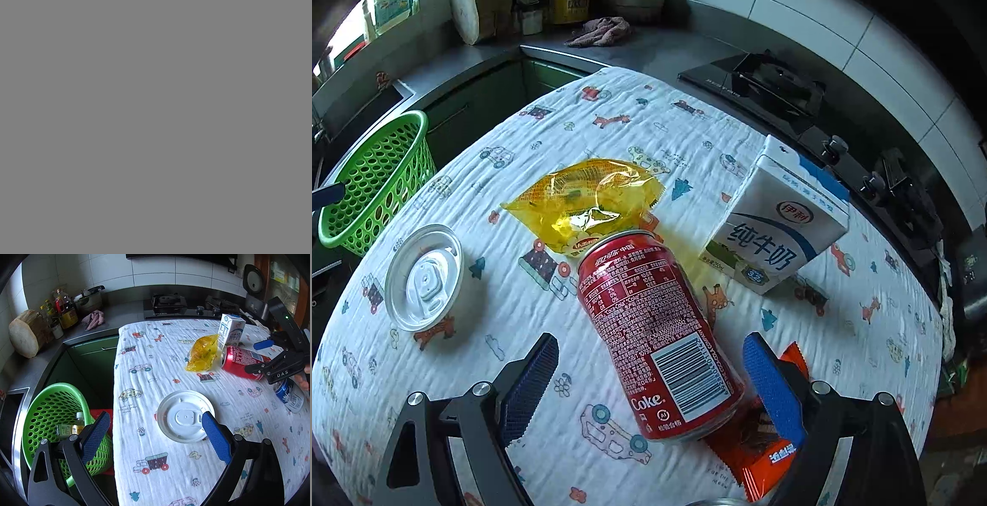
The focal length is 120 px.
In three-dimensional space, how far apart are the gas stove at (174, 304) and the spot at pixel (231, 418)?
Approximately 26.5 inches.
Assess if the white plastic cup lid at (184, 415) is at a larger distance from the camera than the spot at pixel (106, 330). Yes or no?
No.
Say which is more distant from the camera: the spot at pixel (73, 381) or the spot at pixel (136, 369).
I think the spot at pixel (73, 381).
What's the distance from my viewpoint to the small bottle at (79, 422)?
The camera is 10.7 inches from the small bottle at (79, 422).
Can you see whether the gas stove at (174, 304) or the spot at pixel (231, 418) is farther from the camera?
The gas stove at (174, 304) is the farther one.
